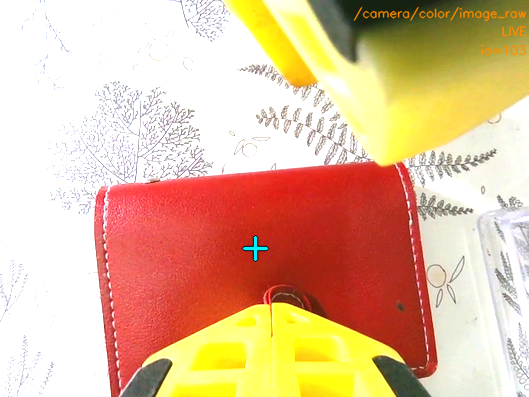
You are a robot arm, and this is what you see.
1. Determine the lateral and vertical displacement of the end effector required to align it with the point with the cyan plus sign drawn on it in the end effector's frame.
0.5 cm left and 1.5 cm up
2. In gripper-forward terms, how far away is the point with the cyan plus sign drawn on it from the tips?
1.5 cm
